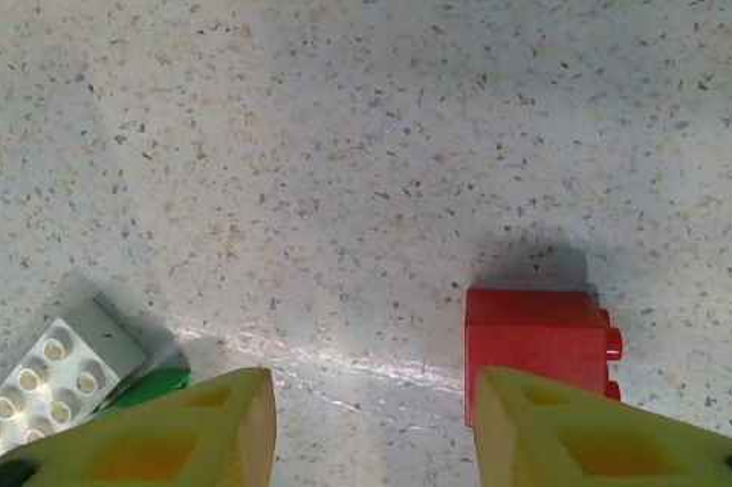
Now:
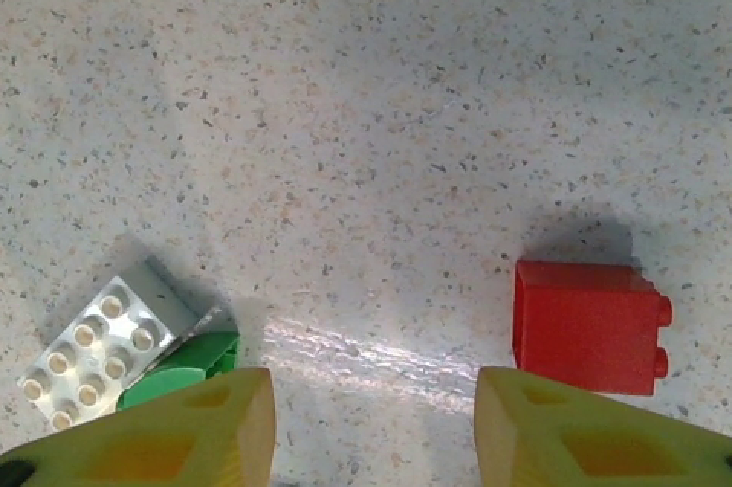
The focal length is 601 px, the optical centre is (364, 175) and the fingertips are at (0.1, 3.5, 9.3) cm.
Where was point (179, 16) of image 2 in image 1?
[113, 47]
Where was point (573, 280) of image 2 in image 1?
[527, 307]
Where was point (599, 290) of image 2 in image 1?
[555, 317]
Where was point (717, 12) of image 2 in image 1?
[665, 22]
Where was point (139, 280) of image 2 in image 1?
[88, 318]
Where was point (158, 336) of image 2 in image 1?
[102, 378]
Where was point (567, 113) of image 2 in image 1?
[512, 134]
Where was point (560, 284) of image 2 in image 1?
[513, 312]
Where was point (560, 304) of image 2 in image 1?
[514, 333]
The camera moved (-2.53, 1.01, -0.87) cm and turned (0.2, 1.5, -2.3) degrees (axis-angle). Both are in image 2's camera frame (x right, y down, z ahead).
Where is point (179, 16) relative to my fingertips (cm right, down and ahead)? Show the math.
Match in image 1: (113, 47)
Lens distortion: small
Corrected for the turn = (113, 47) rotated by (-0.2, -1.5, 2.3) degrees = (100, 37)
Shift in x = 100 - 179 = -79 px
Pixels from centre = 100 - 364 = -264 px
Depth = (focal length * move right - pixels from centre * move ahead) / shift = (601 * (-2.53) - (-264) * (-0.87)) / (-79) = (-1520.53 - 229.68) / (-79) = -1750.21 / (-79) = 22.2 cm
Right of the camera = (x - centre x) * depth / focal length = (179 - 364) * 22.2 / 601 = -6.8 cm
Down from the camera = (y - centre y) * depth / focal length = (16 - 175) * 22.2 / 601 = -5.9 cm
From the fingertips = (right, down, depth) - fingertips = (-6.8, -5.9, 22.2) - (0.1, 3.5, 9.3) = (-6.9, -9.4, 12.9) cm
Would closing now pinch that exact spot? no
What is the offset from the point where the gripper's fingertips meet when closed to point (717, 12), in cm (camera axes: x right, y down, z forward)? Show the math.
Match in image 1: (665, 22)
Lens distortion: small
Corrected for the turn = (665, 22) rotated by (-0.2, -1.5, 2.3) degrees = (651, 38)
Shift in x = 651 - 717 = -66 px
Pixels from centre = 651 - 364 = 287 px
Depth = (focal length * move right - pixels from centre * move ahead) / shift = (601 * (-2.53) - 287 * (-0.87)) / (-66) = (-1520.53 - (-249.69)) / (-66) = -1270.84 / (-66) = 19.3 cm
Right of the camera: about 11.5 cm
Down from the camera: about -5.3 cm
From the fingertips = (right, down, depth) - fingertips = (11.5, -5.3, 19.3) - (0.1, 3.5, 9.3) = (11.4, -8.8, 10.0) cm
Would closing now pinch that exact spot? no
